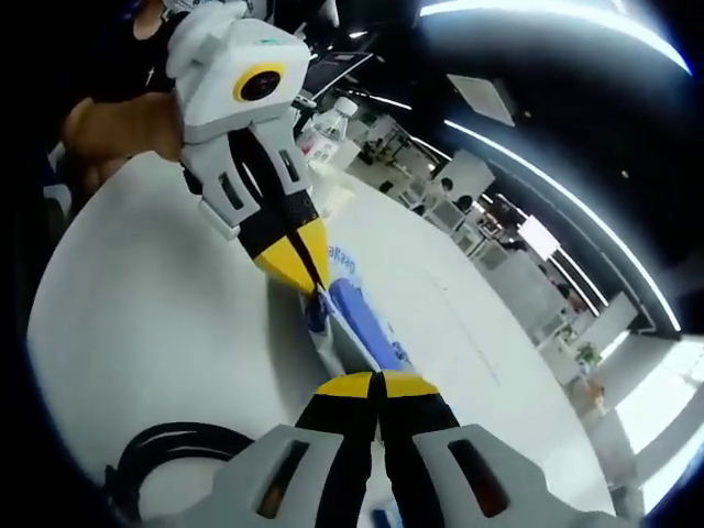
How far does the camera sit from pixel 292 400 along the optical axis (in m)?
0.132

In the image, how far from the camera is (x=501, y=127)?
3089 mm

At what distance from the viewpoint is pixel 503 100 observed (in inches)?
83.84

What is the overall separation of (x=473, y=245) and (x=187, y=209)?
152.60 inches

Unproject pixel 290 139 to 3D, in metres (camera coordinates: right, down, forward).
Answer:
(-0.058, -0.091, 0.139)

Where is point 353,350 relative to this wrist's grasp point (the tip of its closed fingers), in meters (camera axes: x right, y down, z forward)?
(-0.023, -0.008, 0.001)

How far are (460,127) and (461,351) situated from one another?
518.4 cm

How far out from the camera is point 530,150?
2.959 meters

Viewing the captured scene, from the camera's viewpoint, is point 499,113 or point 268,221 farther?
point 499,113

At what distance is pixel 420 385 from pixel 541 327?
4.207 feet

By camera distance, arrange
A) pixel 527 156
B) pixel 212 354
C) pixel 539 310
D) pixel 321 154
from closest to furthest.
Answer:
pixel 212 354 → pixel 321 154 → pixel 539 310 → pixel 527 156

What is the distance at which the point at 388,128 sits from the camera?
15.412 feet

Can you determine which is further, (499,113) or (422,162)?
(422,162)

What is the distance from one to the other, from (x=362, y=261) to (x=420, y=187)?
3457 mm

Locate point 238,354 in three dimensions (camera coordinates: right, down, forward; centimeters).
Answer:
(-9.2, 5.8, 13.1)

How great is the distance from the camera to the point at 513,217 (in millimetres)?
3256

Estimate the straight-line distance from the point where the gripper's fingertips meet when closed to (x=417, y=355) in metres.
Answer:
0.142

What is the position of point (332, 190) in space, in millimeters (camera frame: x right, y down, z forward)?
(-46, -86, 246)

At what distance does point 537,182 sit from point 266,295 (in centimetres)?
526.6

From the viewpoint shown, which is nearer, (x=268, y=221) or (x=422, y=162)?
(x=268, y=221)

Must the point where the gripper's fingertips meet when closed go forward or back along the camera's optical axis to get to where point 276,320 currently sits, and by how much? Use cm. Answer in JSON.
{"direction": "forward", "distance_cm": 4.7}

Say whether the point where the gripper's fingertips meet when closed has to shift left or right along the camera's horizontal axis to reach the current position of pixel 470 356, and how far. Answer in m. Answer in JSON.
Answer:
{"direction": "right", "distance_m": 0.144}

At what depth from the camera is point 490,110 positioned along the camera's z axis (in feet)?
8.451

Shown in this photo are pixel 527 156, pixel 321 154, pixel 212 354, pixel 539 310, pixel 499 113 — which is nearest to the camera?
pixel 212 354

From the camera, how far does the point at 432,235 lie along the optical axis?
83.8 centimetres

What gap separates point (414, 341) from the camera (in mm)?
275

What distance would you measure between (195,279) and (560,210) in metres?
5.472
